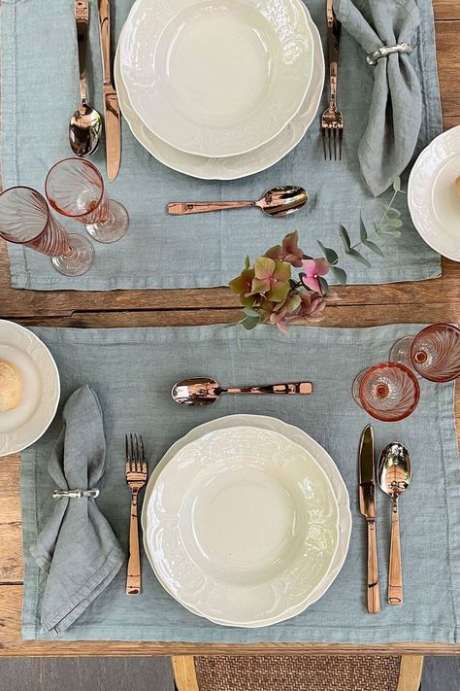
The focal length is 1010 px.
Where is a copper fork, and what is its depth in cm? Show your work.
Location: (135, 487)
Endpoints: (133, 594), (135, 434)
Span in the image = sqrt((135 - 133)**2 + (594 - 434)**2) = 160 px
True span ~ 20.1 cm
Depth = focal length * true span / span in the image = 1010 * 20.1 / 160 = 126.9 cm
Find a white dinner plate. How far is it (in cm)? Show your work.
Location: (235, 161)
Endpoints: (146, 148), (314, 115)
Span in the image = sqrt((314 - 146)**2 + (148 - 115)**2) = 171 px
True span ~ 21.9 cm
Depth = focal length * true span / span in the image = 1010 * 21.9 / 171 = 129.4 cm
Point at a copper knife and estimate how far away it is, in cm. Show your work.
Location: (369, 512)
Endpoints: (365, 427), (375, 613)
Span in the image = sqrt((375 - 365)**2 + (613 - 427)**2) = 186 px
True span ~ 23.3 cm
Depth = focal length * true span / span in the image = 1010 * 23.3 / 186 = 126.5 cm
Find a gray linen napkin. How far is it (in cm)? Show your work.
Location: (77, 520)
Endpoints: (63, 631), (84, 386)
Span in the image = sqrt((84 - 63)**2 + (631 - 386)**2) = 246 px
True span ~ 30.3 cm
Depth = focal length * true span / span in the image = 1010 * 30.3 / 246 = 124.4 cm
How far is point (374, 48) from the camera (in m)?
1.29
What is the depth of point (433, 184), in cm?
128.1
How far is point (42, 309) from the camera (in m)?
1.32
